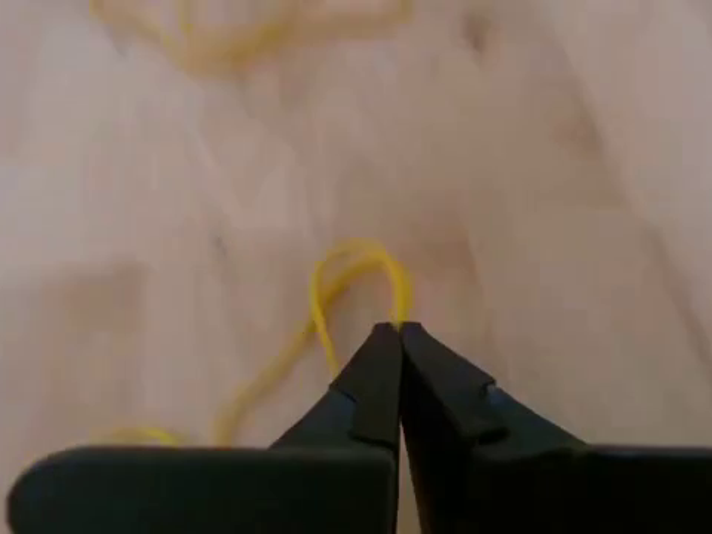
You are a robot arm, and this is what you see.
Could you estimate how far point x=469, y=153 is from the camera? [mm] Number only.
143
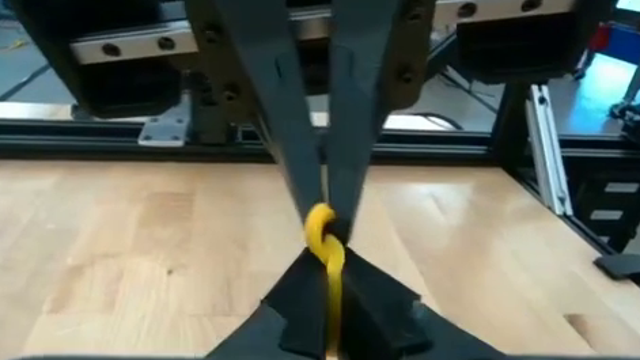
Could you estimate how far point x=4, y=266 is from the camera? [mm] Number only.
311
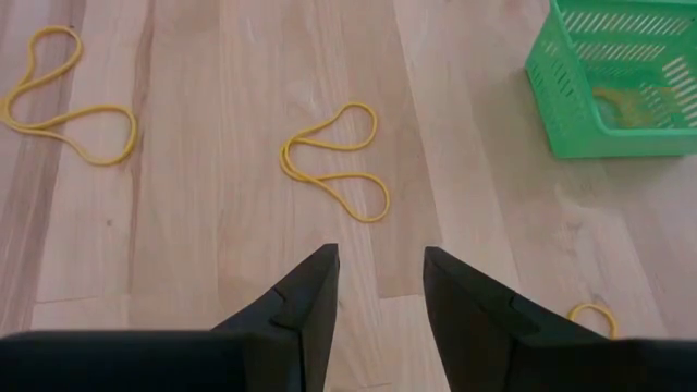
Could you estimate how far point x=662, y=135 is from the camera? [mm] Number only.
213
